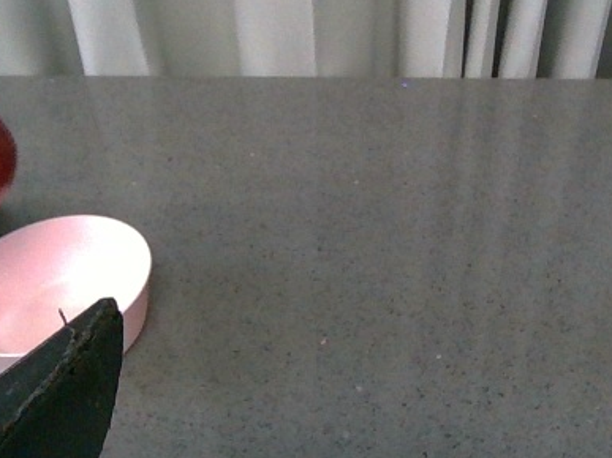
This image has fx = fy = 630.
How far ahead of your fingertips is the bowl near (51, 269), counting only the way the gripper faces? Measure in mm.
Approximately 261 millimetres.

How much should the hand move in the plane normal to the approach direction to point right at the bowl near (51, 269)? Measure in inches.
Move 8 inches to the left and 8 inches down.

